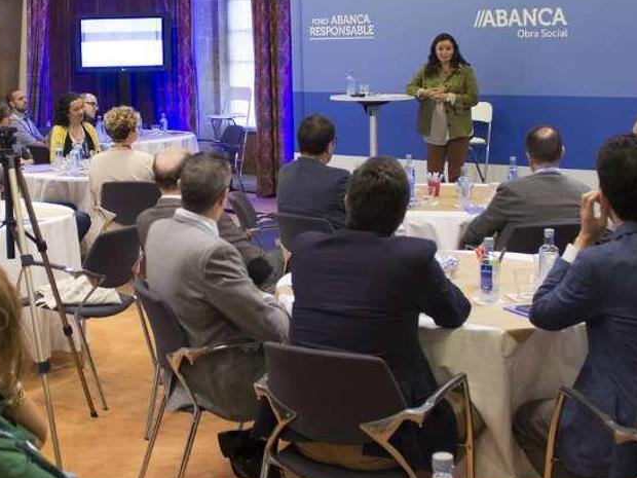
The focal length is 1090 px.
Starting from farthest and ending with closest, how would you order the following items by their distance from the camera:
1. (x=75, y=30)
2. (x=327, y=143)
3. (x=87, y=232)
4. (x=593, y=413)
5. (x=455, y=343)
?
(x=75, y=30) → (x=87, y=232) → (x=327, y=143) → (x=455, y=343) → (x=593, y=413)

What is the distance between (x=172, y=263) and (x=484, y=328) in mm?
1116

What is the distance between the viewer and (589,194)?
3.42m

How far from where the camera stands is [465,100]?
29.2 ft

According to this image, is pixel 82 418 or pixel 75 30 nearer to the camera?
pixel 82 418

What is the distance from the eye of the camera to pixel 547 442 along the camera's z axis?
11.1 ft

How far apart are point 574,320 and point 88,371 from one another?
3.45 meters

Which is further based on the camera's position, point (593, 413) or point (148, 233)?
point (148, 233)

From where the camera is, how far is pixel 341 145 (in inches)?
419

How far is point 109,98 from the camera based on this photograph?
13462 millimetres

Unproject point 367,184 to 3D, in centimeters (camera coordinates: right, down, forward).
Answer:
(15, -17, 334)

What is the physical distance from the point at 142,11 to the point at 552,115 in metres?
6.01

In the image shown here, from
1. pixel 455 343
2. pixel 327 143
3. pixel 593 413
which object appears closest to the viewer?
pixel 593 413

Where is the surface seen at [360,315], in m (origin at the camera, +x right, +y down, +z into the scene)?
(0.12, 0.22, 3.19)

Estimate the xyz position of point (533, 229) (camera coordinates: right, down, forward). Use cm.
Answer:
(97, -4, 490)

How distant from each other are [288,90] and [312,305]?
354 inches

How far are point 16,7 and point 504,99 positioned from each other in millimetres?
6469

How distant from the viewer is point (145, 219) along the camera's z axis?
474cm

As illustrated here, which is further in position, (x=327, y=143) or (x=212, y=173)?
(x=327, y=143)

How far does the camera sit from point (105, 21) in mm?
12869

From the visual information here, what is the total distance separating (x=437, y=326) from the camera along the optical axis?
3542 millimetres

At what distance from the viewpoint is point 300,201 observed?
5.81 metres

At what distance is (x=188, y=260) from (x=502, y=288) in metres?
1.17
